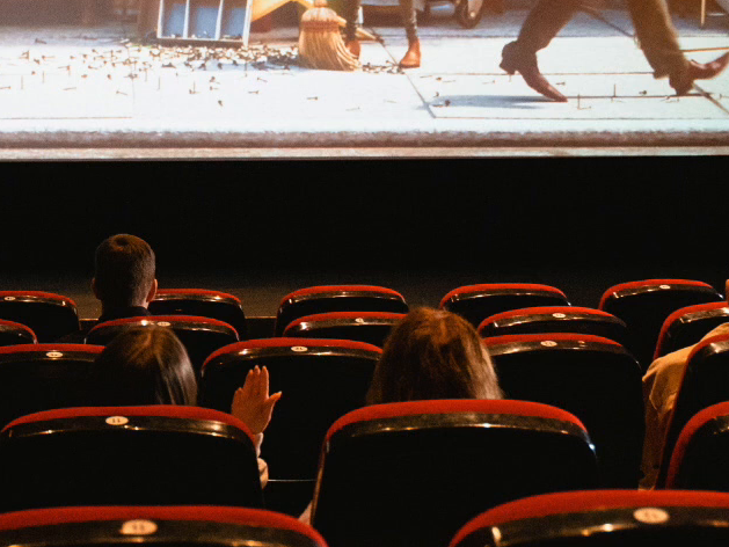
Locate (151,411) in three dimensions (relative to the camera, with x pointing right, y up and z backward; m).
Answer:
(-0.30, -0.20, -2.23)

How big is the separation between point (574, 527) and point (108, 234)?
823 cm

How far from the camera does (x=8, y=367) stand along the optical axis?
3351mm

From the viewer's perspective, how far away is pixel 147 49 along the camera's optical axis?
28.6 feet

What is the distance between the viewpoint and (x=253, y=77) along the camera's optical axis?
8826 mm

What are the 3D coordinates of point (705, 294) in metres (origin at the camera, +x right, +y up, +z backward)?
(1.19, -0.07, -5.90)

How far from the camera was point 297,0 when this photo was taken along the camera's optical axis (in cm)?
881

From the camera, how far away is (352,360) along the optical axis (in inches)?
146

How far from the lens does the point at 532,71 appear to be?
30.3ft

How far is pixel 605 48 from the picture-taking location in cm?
933

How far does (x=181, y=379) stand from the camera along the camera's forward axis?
9.71 ft

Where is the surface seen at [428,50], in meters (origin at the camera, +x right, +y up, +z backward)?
(0.35, 1.26, -9.04)

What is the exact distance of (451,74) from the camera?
29.9 ft
